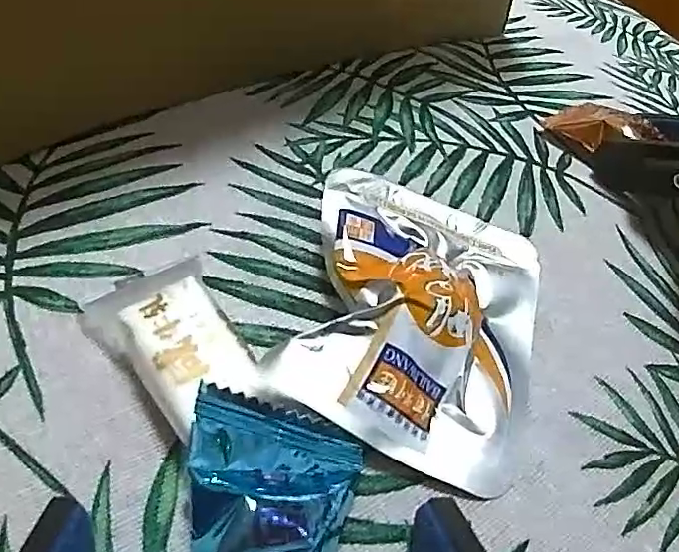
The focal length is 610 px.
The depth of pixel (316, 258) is 17.0 cm.
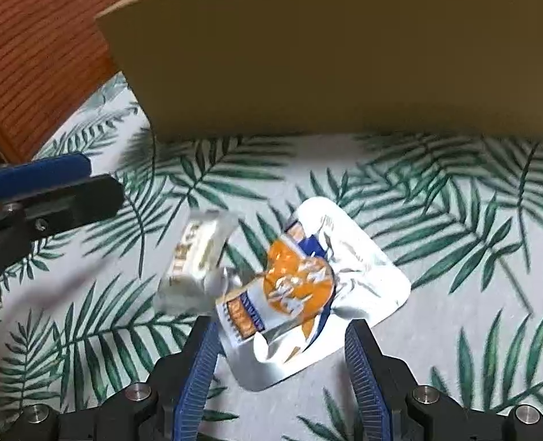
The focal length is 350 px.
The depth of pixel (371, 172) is 20.0 cm.
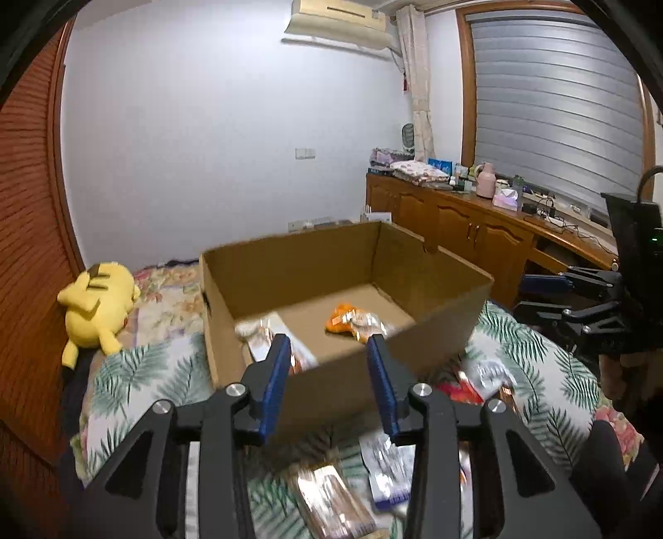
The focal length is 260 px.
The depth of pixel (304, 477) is 17.0 cm.
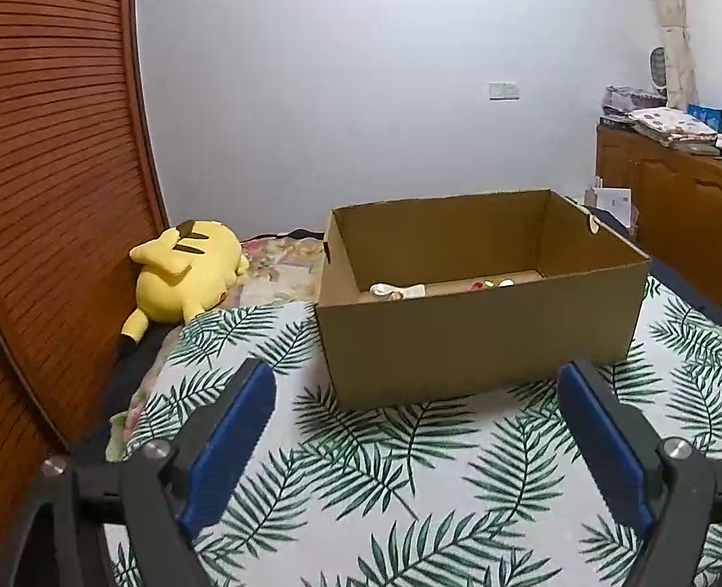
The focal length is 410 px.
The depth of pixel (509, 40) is 171.8 cm.
